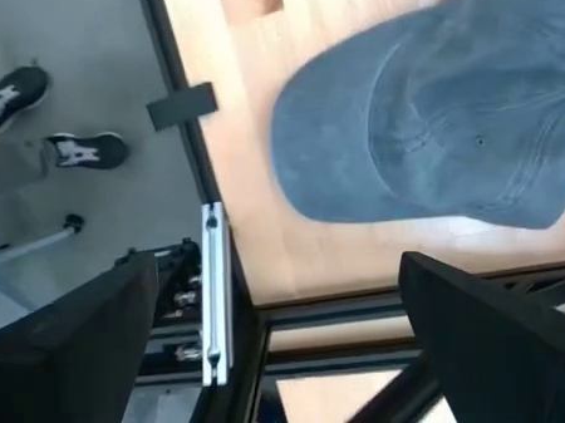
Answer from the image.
How far apart are the jaw tips and the blue-grey hat at pixel 447,98, in cm? Say it as you would aloud.
twenty-four centimetres

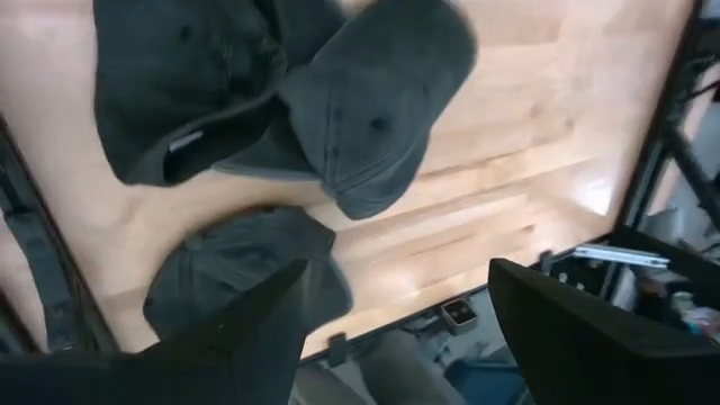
How far apart are the jaw tips and the greyer cap at pixel 370,101, in cm? Say it as you would aloud.
twenty centimetres

